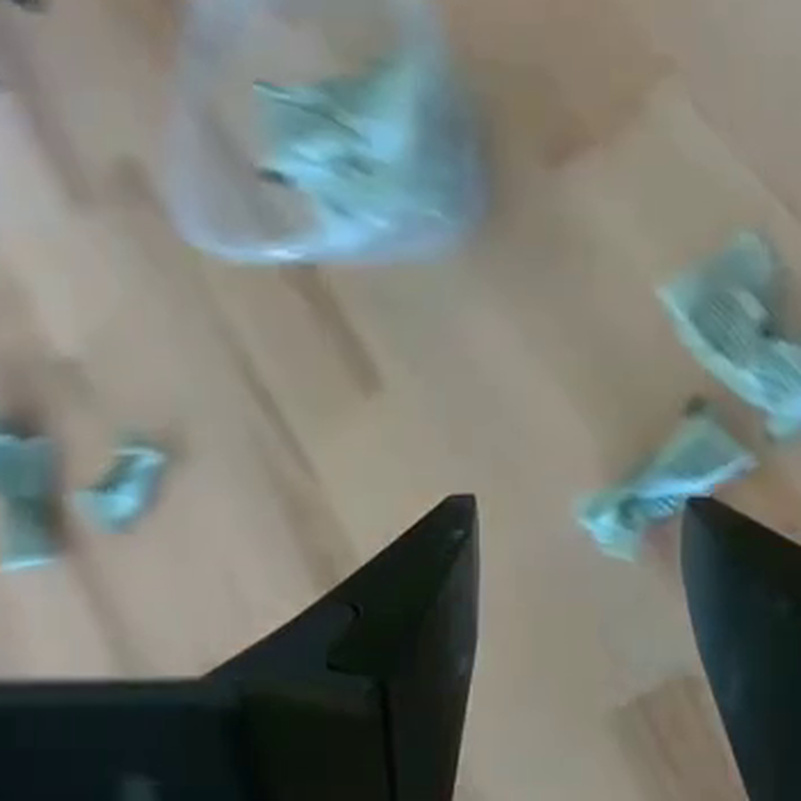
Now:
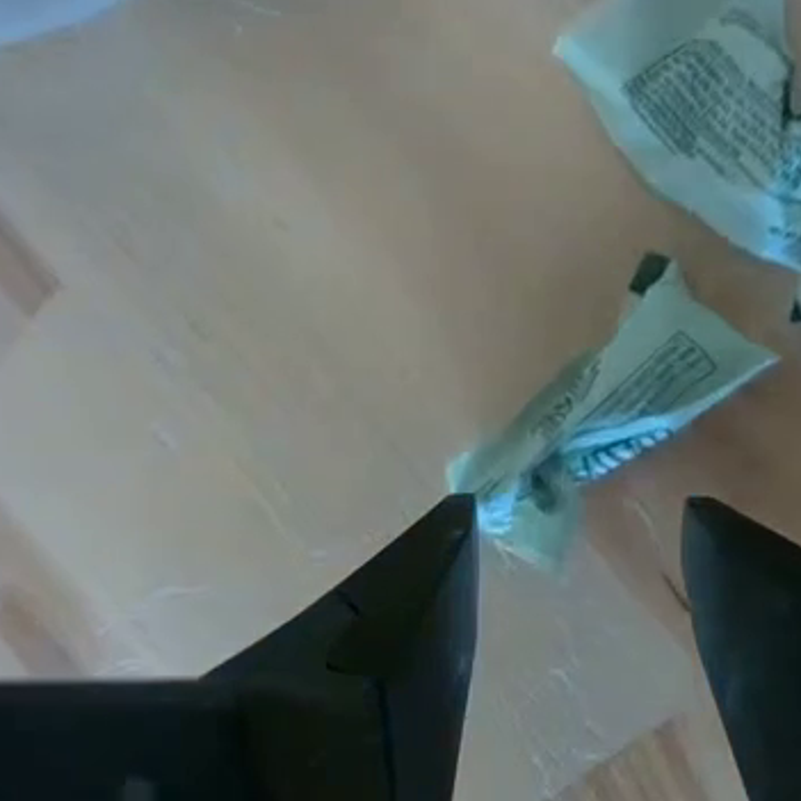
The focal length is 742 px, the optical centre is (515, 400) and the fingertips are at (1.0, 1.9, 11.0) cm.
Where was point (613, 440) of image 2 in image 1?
[667, 494]
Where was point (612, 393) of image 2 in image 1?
[667, 468]
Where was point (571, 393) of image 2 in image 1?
[646, 466]
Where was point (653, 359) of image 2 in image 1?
[689, 451]
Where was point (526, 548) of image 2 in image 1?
[620, 553]
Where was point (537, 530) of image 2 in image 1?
[625, 542]
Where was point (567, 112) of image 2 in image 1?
[662, 323]
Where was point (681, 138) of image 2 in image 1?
[715, 343]
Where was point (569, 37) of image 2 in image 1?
[665, 288]
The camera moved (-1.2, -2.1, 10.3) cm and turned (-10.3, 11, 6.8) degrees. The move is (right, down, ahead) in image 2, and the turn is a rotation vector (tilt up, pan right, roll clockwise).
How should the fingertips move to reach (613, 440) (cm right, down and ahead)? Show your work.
In image 1: (667, 494)
Lens distortion: small
With the camera's turn undone = (667, 494) rotated by (10.3, -11, -6.8) degrees = (524, 350)
Parallax in y = 350 - 440 = -90 px
Pixels from centre = 350 - 400 = -50 px
Depth = (focal length × move down - pixels from centre × move ahead) / parallax = (742 × (-2.1) - (-50) × 10.3) / (-90) = (-1558.2 - (-515)) / (-90) = -1043.2 / (-90) = 11.6 cm
Right of the camera = (x - centre x) × depth / focal length = (613 - 515) × 11.6 / 742 = 1.5 cm
Down from the camera = (y - centre y) × depth / focal length = (440 - 400) × 11.6 / 742 = 0.6 cm
Offset = (right, down, depth) - fingertips = (1.5, 0.6, 11.6) - (1.0, 1.9, 11.0) = (0.5, -1.3, 0.6) cm
Is that point where the fingertips would close? maybe
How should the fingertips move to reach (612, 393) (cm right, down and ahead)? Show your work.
In image 1: (667, 468)
Lens distortion: small
With the camera's turn undone = (667, 468) rotated by (10.3, -11, -6.8) degrees = (521, 324)
Parallax in x = 521 - 612 = -91 px
Pixels from centre = 521 - 515 = 6 px
Depth = (focal length × move right - pixels from centre × move ahead) / parallax = (742 × (-1.2) - 6 × 10.3) / (-91) = (-890.4 - 61.8) / (-91) = -952.2 / (-91) = 10.5 cm
Right of the camera = (x - centre x) × depth / focal length = (612 - 515) × 10.5 / 742 = 1.4 cm
Down from the camera = (y - centre y) × depth / focal length = (393 - 400) × 10.5 / 742 = -0.1 cm
Offset = (right, down, depth) - fingertips = (1.4, -0.1, 10.5) - (1.0, 1.9, 11.0) = (0.4, -2.0, -0.5) cm
Is that point where the fingertips would close? no
